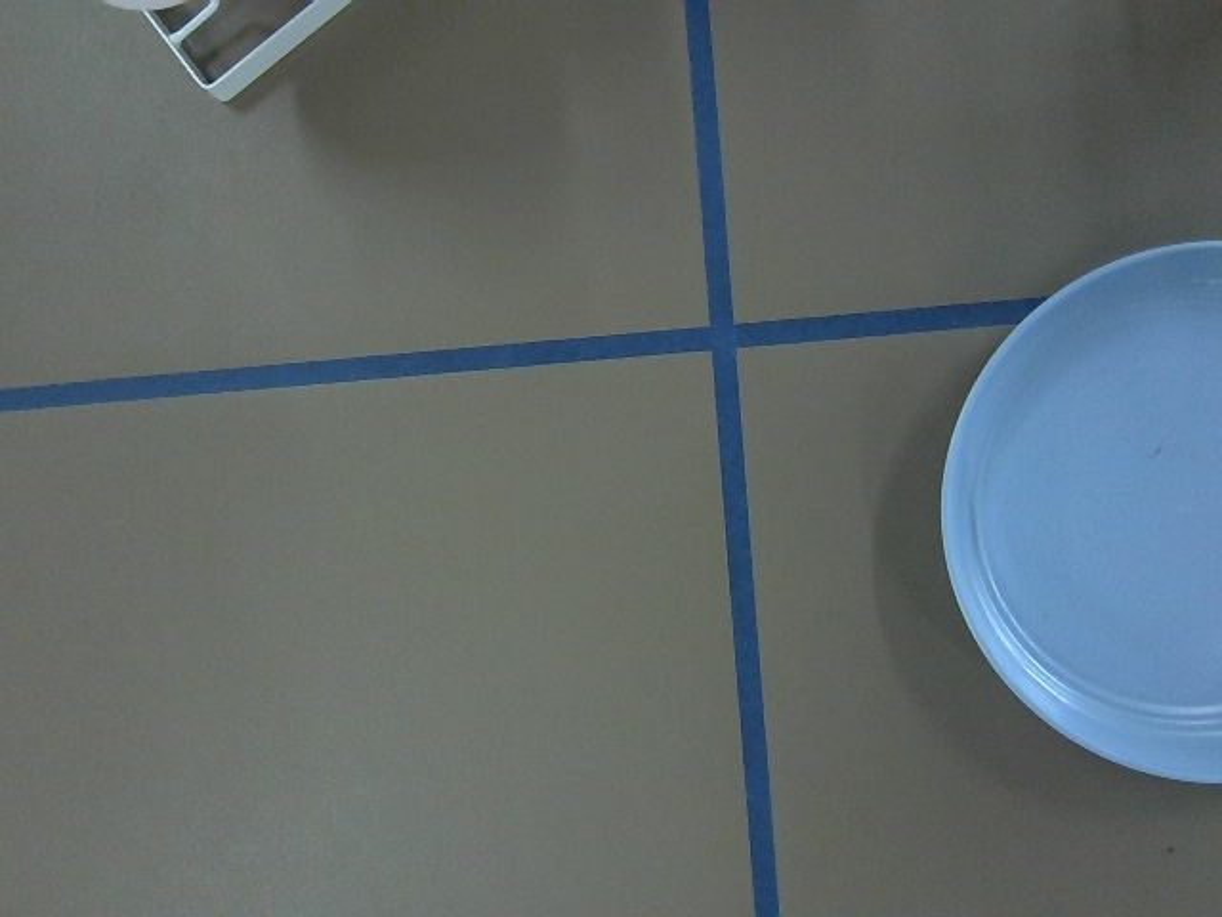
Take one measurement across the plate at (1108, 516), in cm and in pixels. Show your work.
Physical size ≈ 17.8 cm
Edge pixels: (1081, 277), (1081, 746)
Size in pixels = 746 - 277 = 469 px
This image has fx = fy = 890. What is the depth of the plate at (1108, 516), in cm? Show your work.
Depth = focal length × physical size / size in pixels = 890 × 17.8 / 469 = 33.8 cm
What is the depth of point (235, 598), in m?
0.383
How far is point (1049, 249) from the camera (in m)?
0.356
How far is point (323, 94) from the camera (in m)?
0.378
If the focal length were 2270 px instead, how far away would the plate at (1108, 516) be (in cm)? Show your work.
Depth = focal length × physical size / size in pixels = 2270 × 17.8 / 469 = 86.2 cm
